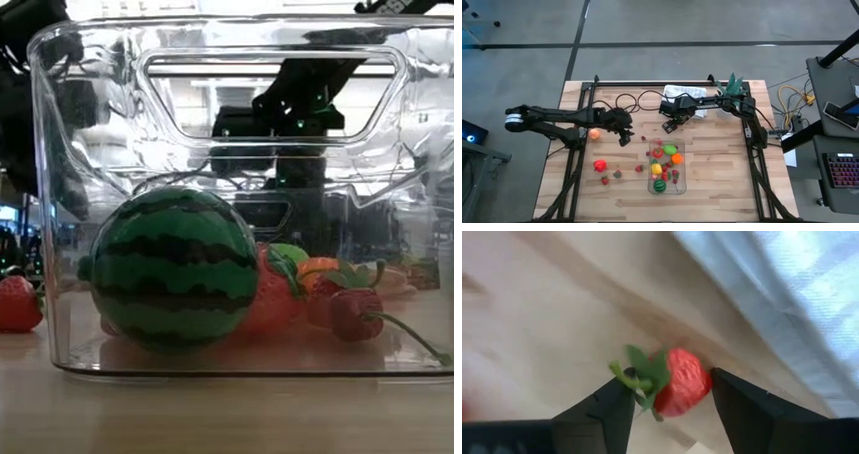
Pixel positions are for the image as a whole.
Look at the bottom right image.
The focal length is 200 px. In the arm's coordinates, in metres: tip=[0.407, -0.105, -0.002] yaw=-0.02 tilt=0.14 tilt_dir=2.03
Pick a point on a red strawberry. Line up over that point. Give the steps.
Red strawberry: pixel (675, 383)
Spot straight below the gripper: (678, 375)
Offset right in the picture ≈ -0.002 m
Offset up in the picture ≈ 0.002 m
Picture right, in the arm's axes = (cos(yaw), sin(yaw)) = (cos(-0.02), sin(-0.02)) = (1.000, -0.020)
Picture up, in the arm's axes = (-sin(yaw), cos(yaw)) = (0.020, 1.000)
Move = offset right × picture right + offset up × picture up = -0.002 × (1.000, -0.020) + 0.002 × (0.020, 1.000) = (-0.002, 0.002) m
New position = tip + move = (0.407, -0.105) + (-0.002, 0.002) = (0.405, -0.103) m
Distance to move = √((-0.002)² + 0.002²) = 0.003 m
Already lined up (within 0.02 m)? 0.003 < 0.02, so yes
